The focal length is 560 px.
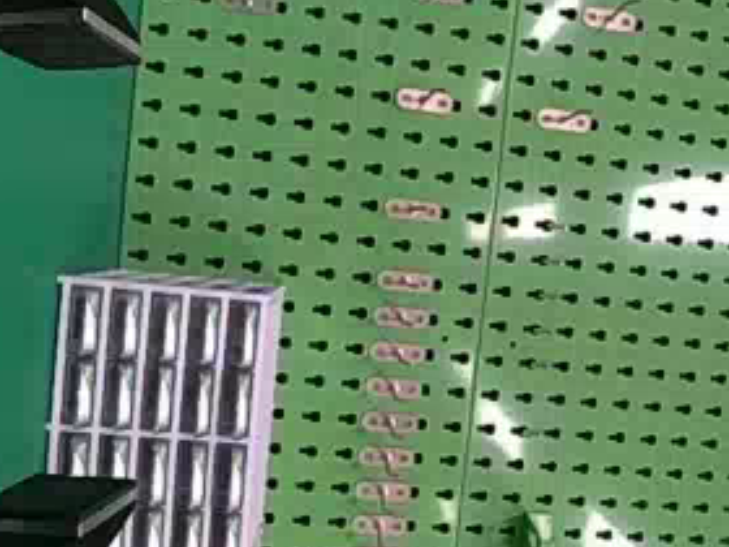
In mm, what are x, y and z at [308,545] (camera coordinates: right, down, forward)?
(-77, 383, 798)

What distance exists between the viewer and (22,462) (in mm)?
595

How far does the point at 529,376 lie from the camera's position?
0.792 meters

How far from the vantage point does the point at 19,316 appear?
0.559 metres

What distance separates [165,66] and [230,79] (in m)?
0.082

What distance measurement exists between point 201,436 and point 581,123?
63.7 cm

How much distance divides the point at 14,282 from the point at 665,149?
32.05 inches

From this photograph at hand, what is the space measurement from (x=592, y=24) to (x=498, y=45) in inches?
5.39

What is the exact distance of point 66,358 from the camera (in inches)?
24.49

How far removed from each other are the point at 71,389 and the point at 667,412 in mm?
788

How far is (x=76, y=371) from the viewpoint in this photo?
62.7 centimetres

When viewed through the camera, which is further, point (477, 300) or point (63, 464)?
point (477, 300)

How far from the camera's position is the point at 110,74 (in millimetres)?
687

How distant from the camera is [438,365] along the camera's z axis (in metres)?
0.787

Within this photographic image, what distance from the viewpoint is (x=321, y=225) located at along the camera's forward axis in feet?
2.531

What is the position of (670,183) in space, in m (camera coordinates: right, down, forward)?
(0.444, -0.130, 0.778)

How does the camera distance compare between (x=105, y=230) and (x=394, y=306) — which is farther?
(x=394, y=306)

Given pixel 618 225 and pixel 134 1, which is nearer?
pixel 134 1

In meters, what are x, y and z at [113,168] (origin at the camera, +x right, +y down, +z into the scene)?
(-0.308, -0.130, 0.716)

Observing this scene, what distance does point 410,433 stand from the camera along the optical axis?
2.600 feet

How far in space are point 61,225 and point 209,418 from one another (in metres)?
0.257

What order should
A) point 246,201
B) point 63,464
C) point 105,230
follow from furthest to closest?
point 246,201
point 105,230
point 63,464

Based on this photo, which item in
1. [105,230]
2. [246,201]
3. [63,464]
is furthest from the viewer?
[246,201]
